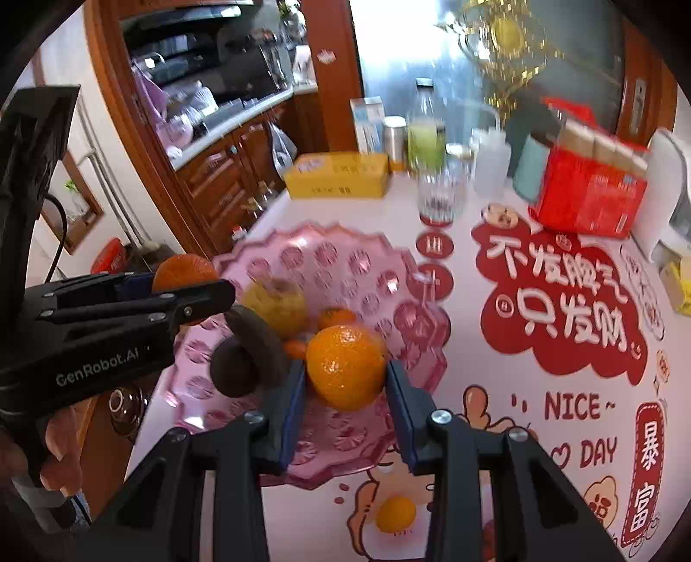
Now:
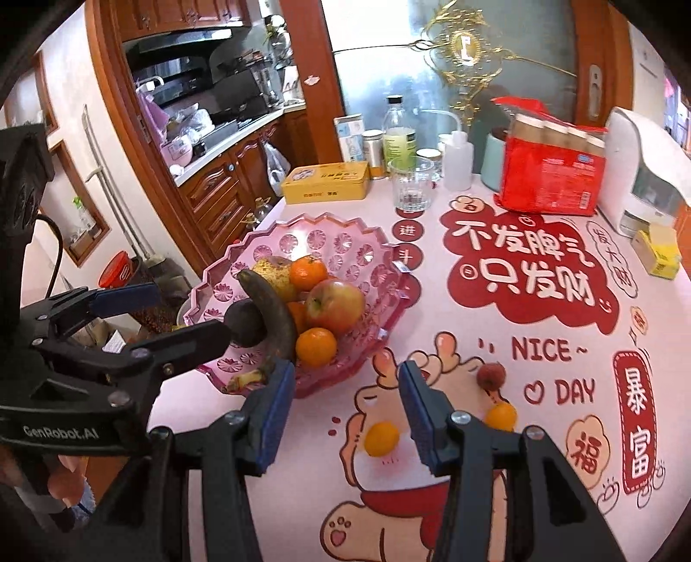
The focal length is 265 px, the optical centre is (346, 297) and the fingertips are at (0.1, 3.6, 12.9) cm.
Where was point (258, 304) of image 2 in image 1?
[249, 347]
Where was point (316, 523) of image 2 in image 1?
out of view
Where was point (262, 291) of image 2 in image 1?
[253, 333]
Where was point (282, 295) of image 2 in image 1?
[279, 332]
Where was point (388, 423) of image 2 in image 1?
[404, 496]
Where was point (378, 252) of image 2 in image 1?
[404, 282]
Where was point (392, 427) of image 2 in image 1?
[409, 501]
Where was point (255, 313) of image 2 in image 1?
[245, 358]
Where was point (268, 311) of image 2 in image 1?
[261, 355]
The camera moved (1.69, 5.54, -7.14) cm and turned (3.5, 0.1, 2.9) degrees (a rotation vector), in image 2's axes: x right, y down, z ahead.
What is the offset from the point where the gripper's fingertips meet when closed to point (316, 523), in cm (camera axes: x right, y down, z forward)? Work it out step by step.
Same point in image 1: out of view, so can't triangulate
Estimated depth ≈ 18.6 cm
Right of the camera ≈ -2.9 cm
Down from the camera ≈ 21.9 cm
Offset = (right, down, depth) - fingertips = (-2.9, 21.9, 18.6) - (0.1, 3.6, 12.9) = (-3.0, 18.3, 5.7) cm
Would closing now pinch that exact spot? no
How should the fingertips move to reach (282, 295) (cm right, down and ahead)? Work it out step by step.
Same point in image 1: (279, 332)
Lens distortion: small
Corrected for the turn = (279, 332) rotated by (-3.5, -0.1, -2.9) degrees = (280, 352)
Disparity in y = 352 - 295 = 57 px
Pixels from centre = 352 - 297 = 55 px
Depth = (focal length × move down - pixels from centre × move ahead) / disparity = (265 × 5.54 - 55 × (-7.14)) / 57 = (1468.1 - (-392.7)) / 57 = 1860.8 / 57 = 32.6 cm
Right of the camera ≈ -8.1 cm
Down from the camera ≈ -0.3 cm
Offset = (right, down, depth) - fingertips = (-8.1, -0.3, 32.6) - (0.1, 3.6, 12.9) = (-8.2, -3.9, 19.7) cm
Would closing now pinch that exact spot? no
